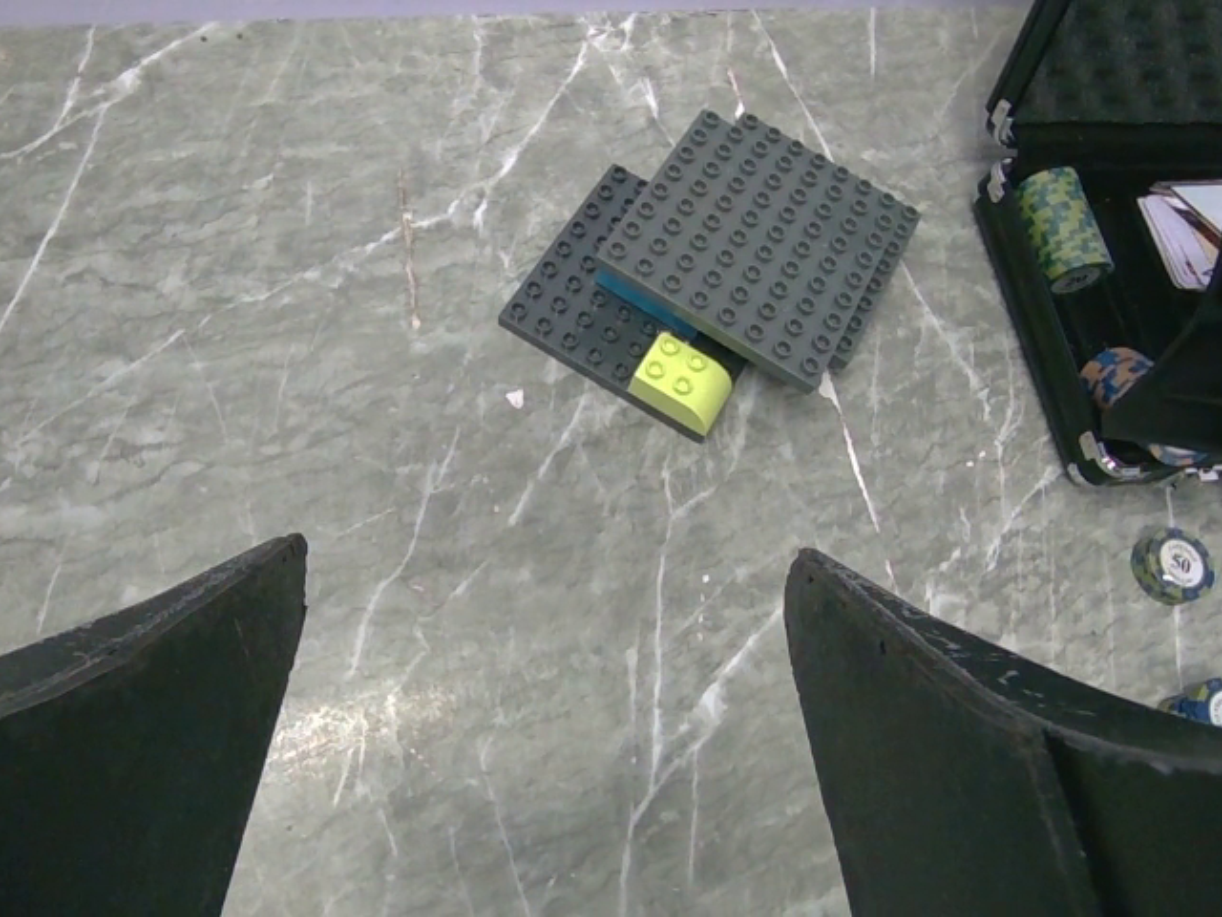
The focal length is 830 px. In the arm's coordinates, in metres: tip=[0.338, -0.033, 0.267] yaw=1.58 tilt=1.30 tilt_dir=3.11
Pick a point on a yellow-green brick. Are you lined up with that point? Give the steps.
Yellow-green brick: at (682, 383)
Where the gripper would land if lowered vertically: (485, 717)
Offset right in the image ≈ 0.090 m
Offset up in the image ≈ 0.162 m
Image right, in the arm's axes = (cos(yaw), sin(yaw)) = (cos(1.58), sin(1.58)) = (-0.009, 1.000)
Image up, in the arm's axes = (-sin(yaw), cos(yaw)) = (-1.000, -0.009)
Move = offset right × image right + offset up × image up = 0.090 × (-0.009, 1.000) + 0.162 × (-1.000, -0.009) = (-0.163, 0.089) m
New position = tip + move = (0.338, -0.033) + (-0.163, 0.089) = (0.175, 0.056) m
Distance to move = √((-0.163)² + 0.089²) = 0.186 m
Lined up (within 0.02 m)? 0.186 ≥ 0.02, so no
